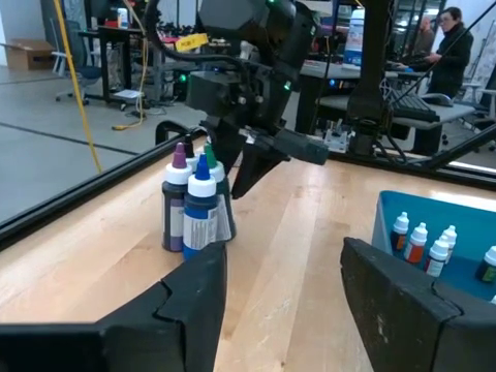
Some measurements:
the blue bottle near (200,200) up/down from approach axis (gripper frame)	6.5 cm down
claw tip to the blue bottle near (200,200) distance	22.0 cm
